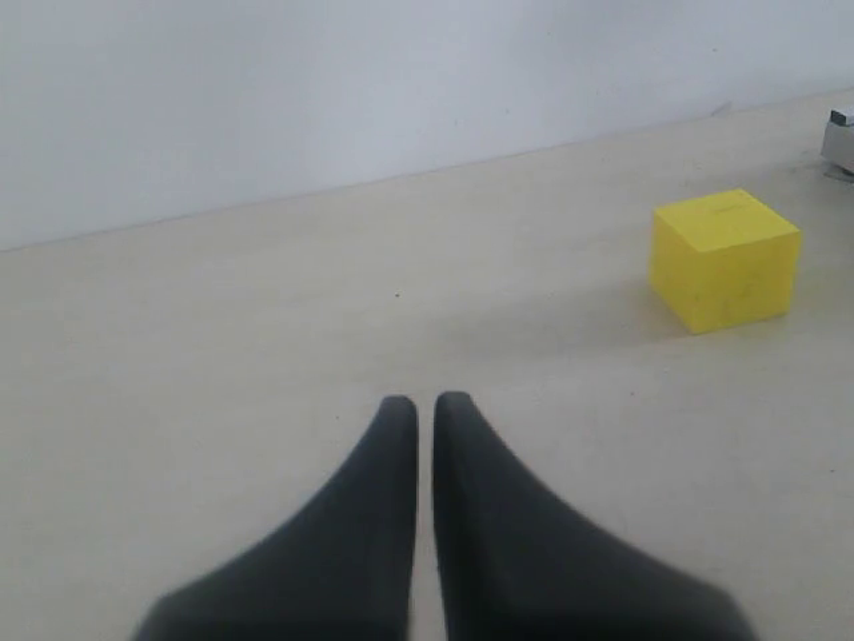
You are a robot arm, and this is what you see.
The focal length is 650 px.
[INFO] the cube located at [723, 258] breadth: 0.091m
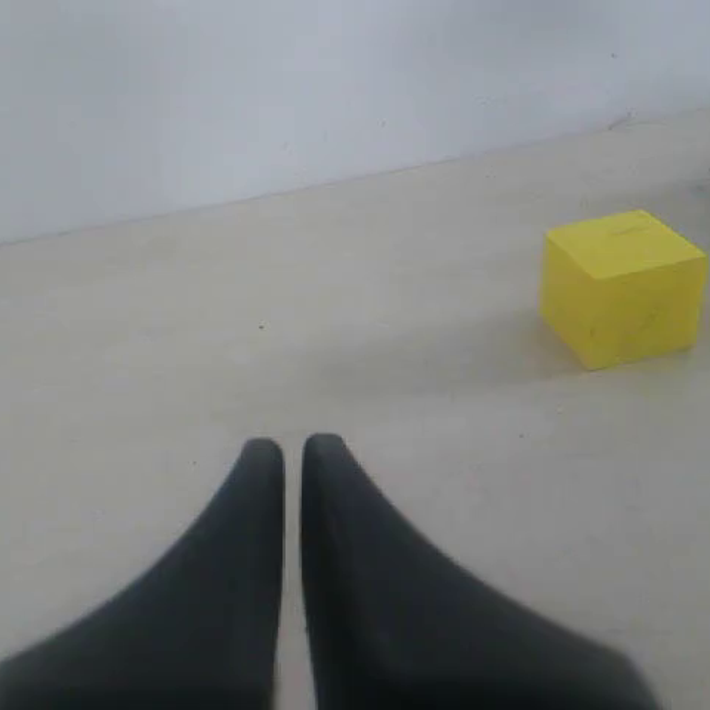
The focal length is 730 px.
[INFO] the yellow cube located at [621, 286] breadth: 0.090m
